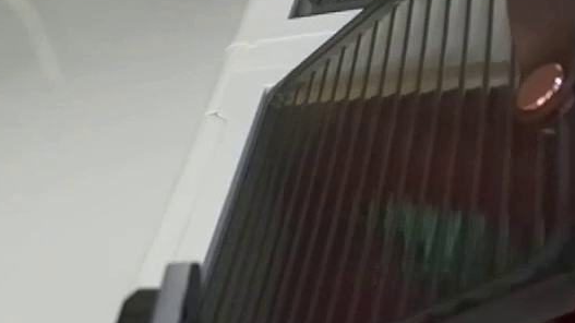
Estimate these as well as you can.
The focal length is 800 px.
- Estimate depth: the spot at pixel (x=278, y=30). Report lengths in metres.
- The distance between the lens and the spot at pixel (x=278, y=30) is 0.486 metres.
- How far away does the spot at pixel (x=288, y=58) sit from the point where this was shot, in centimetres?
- The distance between the lens and the spot at pixel (x=288, y=58) is 46.0 centimetres.
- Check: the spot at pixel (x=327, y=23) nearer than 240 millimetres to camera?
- No
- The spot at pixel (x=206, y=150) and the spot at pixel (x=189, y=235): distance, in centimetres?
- The 3D distance between the spot at pixel (x=206, y=150) and the spot at pixel (x=189, y=235) comes to 6.0 centimetres.
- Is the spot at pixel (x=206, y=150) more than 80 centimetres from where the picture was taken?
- No
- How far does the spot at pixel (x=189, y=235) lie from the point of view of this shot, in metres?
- The spot at pixel (x=189, y=235) appears at a camera distance of 0.389 metres.
